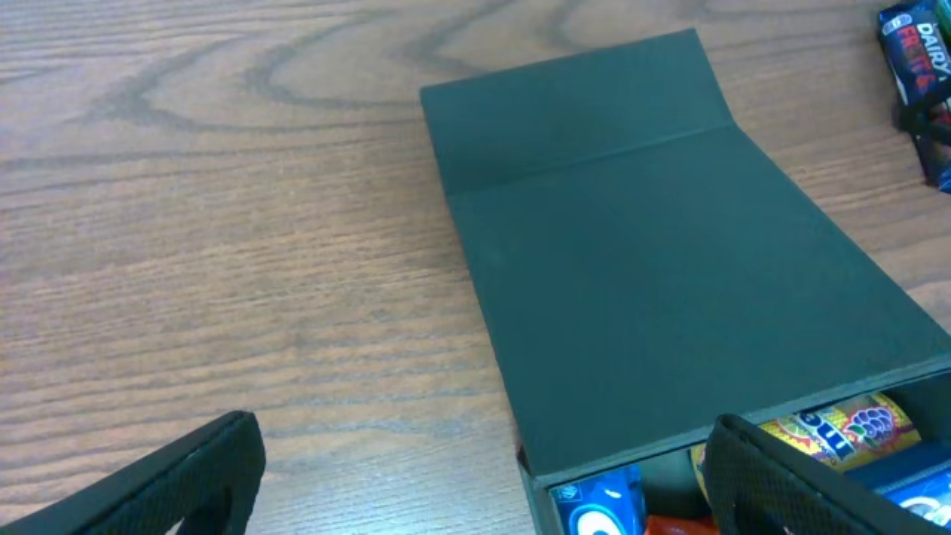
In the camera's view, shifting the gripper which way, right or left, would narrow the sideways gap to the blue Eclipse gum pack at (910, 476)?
Right.

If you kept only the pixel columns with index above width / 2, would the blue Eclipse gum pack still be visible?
Yes.

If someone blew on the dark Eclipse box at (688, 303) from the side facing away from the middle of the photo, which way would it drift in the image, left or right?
Left.

